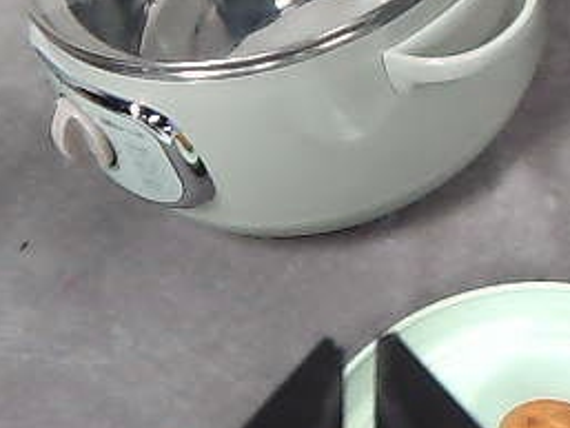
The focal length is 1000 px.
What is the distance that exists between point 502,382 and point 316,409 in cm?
34.7

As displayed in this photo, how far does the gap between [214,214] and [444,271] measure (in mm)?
112

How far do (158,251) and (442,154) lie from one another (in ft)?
0.537

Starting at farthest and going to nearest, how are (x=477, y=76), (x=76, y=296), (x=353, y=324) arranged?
(x=76, y=296), (x=353, y=324), (x=477, y=76)

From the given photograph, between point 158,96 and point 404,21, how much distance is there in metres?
0.107

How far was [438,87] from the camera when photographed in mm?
412

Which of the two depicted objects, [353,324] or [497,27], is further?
[353,324]

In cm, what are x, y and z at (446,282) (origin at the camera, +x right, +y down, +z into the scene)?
(7.6, 3.2, 46.8)

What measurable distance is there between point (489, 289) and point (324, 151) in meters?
0.092

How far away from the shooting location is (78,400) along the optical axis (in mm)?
491

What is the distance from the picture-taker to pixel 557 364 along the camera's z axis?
0.420 metres

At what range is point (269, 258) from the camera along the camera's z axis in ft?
1.659

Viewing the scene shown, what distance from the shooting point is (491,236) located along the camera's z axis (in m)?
0.475

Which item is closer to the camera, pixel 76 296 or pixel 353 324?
pixel 353 324

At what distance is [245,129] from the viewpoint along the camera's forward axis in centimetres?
41.7

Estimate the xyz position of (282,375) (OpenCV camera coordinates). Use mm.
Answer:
(-1, 74, 467)

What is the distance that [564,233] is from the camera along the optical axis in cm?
46.4

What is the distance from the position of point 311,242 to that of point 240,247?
0.037m

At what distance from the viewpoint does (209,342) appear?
0.488 metres

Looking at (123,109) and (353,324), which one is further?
(353,324)

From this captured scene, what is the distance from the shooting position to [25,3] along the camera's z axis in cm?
45.9

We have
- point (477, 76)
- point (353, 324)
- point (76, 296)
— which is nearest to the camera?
point (477, 76)

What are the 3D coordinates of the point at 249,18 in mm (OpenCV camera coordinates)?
(-21, -112, 573)
